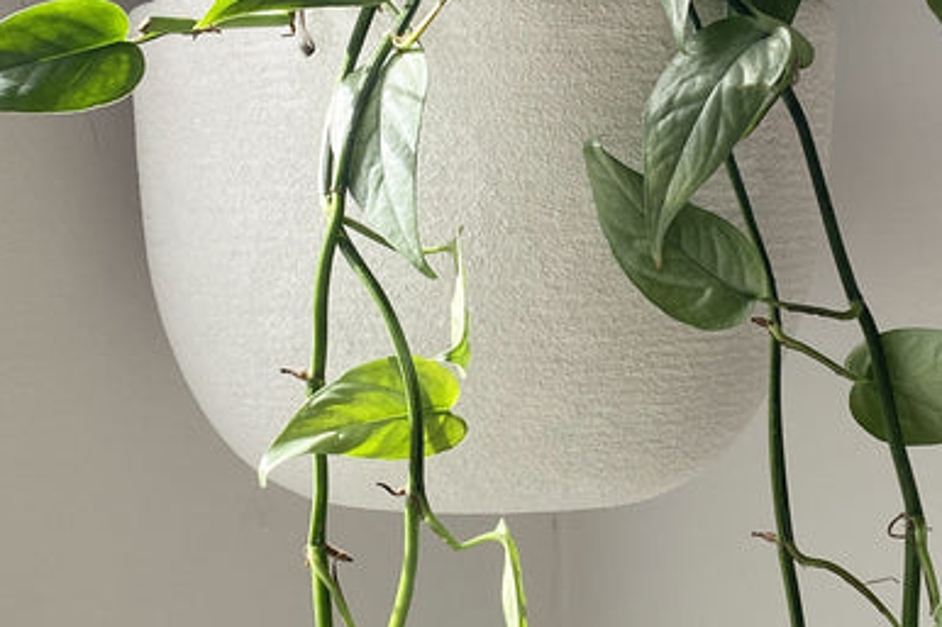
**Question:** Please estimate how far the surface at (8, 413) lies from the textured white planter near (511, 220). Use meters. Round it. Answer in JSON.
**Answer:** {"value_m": 0.24}

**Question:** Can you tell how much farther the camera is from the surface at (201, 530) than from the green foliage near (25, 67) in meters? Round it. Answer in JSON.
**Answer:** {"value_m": 0.24}

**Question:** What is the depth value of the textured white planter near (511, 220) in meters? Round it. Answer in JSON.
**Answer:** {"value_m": 0.91}

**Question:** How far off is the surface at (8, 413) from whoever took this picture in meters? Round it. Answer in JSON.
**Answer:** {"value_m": 1.05}

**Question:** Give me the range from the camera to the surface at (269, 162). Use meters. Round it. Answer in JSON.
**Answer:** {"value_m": 0.93}

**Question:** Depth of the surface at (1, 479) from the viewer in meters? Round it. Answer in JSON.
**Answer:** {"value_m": 1.05}

